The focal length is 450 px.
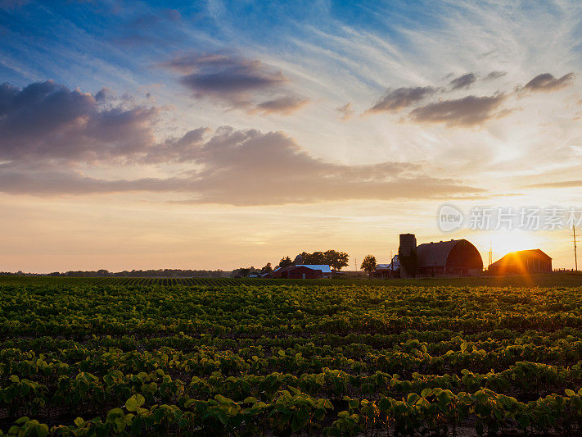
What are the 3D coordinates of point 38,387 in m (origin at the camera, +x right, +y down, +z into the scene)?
(-5.19, 3.48, 9.24)

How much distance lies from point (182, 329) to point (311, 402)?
1525 cm

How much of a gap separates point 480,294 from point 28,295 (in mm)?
37235

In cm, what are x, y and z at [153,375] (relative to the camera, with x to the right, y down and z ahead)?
(-298, 340, 972)

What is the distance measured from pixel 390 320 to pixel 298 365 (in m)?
11.0

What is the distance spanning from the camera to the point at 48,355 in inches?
536

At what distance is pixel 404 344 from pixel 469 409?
5.84 metres

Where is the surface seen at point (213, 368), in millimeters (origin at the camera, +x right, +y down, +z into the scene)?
(-2045, 3948, 11781)

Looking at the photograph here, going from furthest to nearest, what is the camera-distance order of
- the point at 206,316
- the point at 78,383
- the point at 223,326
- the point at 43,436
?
the point at 206,316 > the point at 223,326 > the point at 78,383 > the point at 43,436

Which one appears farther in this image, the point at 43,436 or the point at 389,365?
the point at 389,365

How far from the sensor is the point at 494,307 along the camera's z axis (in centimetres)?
2744

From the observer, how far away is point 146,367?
11750mm

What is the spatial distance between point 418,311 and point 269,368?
46.5ft

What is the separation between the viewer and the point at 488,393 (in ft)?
27.0

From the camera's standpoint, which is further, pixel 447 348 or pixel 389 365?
pixel 447 348

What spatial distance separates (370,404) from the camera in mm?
7909

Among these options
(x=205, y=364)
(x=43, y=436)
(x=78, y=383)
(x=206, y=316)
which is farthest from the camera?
(x=206, y=316)

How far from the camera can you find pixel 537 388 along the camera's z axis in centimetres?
1095

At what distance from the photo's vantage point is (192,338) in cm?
1861

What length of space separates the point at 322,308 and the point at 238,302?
702 centimetres

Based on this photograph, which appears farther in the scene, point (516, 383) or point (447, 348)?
point (447, 348)

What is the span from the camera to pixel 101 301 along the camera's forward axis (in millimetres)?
32404

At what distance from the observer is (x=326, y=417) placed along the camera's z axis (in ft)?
31.7
